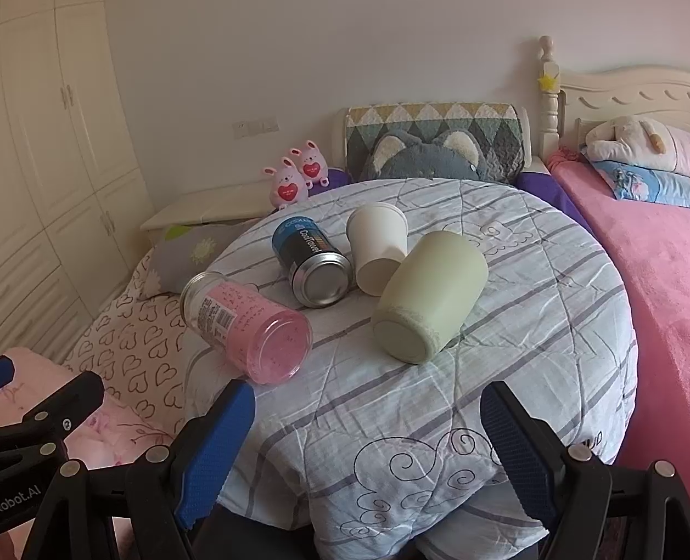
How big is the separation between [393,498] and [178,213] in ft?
5.593

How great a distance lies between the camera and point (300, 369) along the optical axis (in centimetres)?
28.5

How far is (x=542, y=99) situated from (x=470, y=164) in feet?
1.622

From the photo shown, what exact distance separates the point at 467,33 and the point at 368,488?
1.443 m

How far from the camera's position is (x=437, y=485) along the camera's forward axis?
0.204 m

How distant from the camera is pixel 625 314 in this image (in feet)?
0.869

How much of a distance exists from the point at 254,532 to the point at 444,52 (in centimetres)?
151.5

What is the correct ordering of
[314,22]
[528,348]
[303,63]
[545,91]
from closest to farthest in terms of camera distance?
[528,348]
[545,91]
[314,22]
[303,63]

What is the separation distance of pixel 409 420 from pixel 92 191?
207.7cm

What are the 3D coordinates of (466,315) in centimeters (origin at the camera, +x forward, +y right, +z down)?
(27.5, 10.4, 3.0)

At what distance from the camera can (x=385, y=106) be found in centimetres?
122.0

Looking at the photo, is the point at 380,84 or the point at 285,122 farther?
the point at 285,122

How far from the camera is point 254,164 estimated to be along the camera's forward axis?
162.1 centimetres

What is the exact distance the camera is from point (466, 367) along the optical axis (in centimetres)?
25.3

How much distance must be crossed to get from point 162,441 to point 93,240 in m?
1.565

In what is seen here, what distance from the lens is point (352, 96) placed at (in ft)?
4.265

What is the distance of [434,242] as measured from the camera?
288 millimetres

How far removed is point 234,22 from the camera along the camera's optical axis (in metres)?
1.190

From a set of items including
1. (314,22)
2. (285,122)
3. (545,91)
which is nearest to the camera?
(545,91)

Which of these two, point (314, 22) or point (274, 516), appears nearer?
point (274, 516)

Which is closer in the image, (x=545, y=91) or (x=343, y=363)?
(x=343, y=363)

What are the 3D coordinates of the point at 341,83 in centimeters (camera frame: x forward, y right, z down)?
(127.8, -2.5, -84.3)

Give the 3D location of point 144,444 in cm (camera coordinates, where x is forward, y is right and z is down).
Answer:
(53.7, -41.2, 32.4)
